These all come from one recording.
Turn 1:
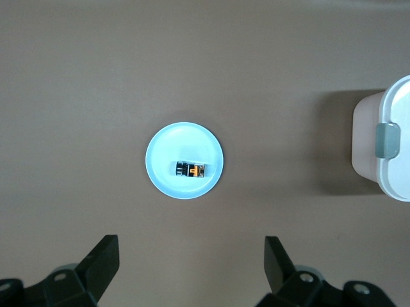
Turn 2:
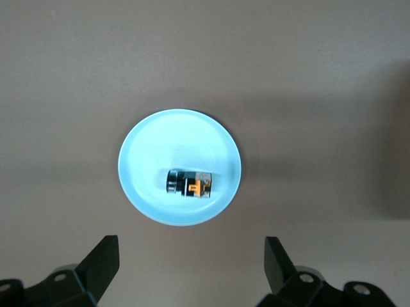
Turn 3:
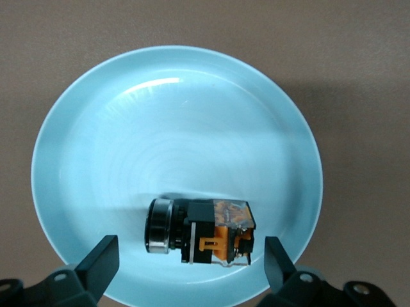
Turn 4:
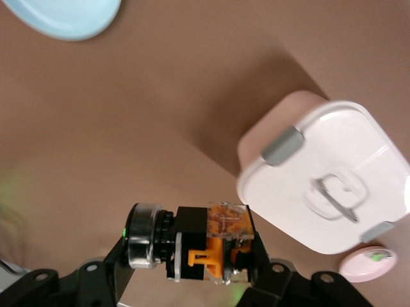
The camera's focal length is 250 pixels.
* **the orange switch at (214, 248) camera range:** 11.9 centimetres
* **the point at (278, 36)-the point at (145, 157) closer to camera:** The point at (278, 36)
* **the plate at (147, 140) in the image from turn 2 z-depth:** 37.6 centimetres
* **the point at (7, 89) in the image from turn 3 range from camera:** 15.9 centimetres
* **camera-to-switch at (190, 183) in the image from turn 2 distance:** 36.2 centimetres
